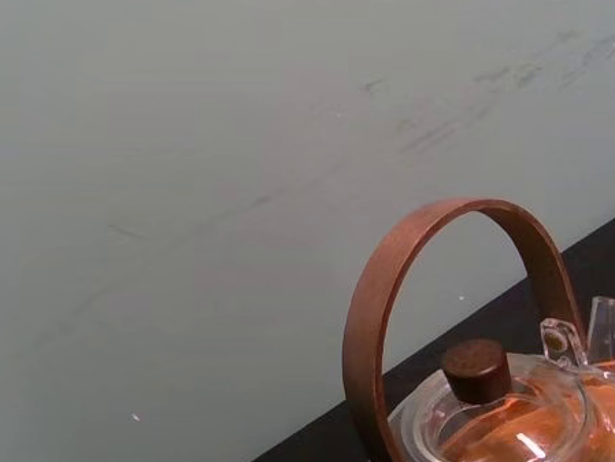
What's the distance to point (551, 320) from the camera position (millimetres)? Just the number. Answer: 228
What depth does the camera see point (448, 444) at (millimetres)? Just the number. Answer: 199
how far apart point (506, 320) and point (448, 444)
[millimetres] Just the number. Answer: 272
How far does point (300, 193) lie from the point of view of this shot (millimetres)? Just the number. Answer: 410
